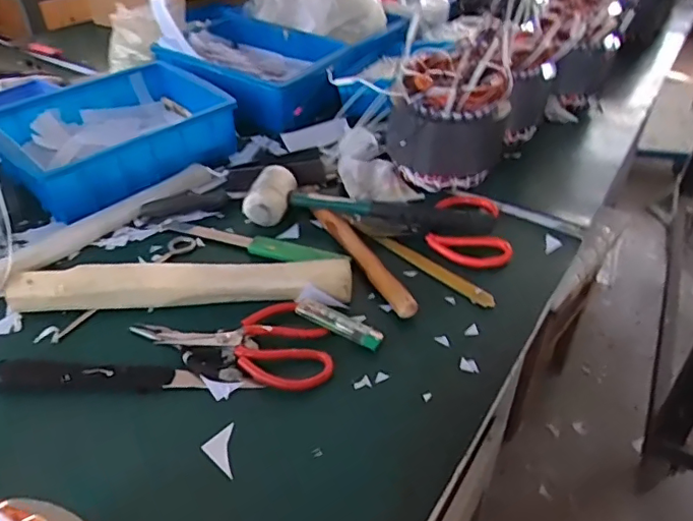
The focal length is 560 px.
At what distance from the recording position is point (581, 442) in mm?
1263

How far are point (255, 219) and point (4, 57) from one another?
76.0cm

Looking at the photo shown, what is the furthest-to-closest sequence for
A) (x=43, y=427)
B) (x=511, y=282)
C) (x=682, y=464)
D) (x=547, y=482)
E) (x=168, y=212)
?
(x=547, y=482)
(x=682, y=464)
(x=168, y=212)
(x=511, y=282)
(x=43, y=427)

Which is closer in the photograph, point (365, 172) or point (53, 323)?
point (53, 323)

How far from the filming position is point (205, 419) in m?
0.464

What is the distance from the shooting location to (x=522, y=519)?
1.110 meters

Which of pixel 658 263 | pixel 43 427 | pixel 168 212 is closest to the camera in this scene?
pixel 43 427

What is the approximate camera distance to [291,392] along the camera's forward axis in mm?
493

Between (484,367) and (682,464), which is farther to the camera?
(682,464)

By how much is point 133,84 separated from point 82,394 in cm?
51.8

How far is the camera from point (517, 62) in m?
0.733

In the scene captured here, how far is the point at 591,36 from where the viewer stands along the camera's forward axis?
0.798 metres

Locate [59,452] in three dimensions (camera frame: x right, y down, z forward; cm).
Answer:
(-22.1, 14.7, 43.3)

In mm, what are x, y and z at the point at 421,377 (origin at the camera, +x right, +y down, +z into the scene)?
(67, 104, 504)

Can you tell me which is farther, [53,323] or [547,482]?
[547,482]

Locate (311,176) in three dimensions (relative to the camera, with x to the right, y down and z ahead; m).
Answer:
(-0.044, -0.105, 0.709)

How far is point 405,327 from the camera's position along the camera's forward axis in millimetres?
561

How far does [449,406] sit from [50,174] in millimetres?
504

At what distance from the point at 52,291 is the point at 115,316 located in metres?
0.064

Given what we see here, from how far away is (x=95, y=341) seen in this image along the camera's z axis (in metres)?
0.526

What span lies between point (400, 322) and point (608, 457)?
92.0 centimetres

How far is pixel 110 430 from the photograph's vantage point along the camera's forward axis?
450 millimetres

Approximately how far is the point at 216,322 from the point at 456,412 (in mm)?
241
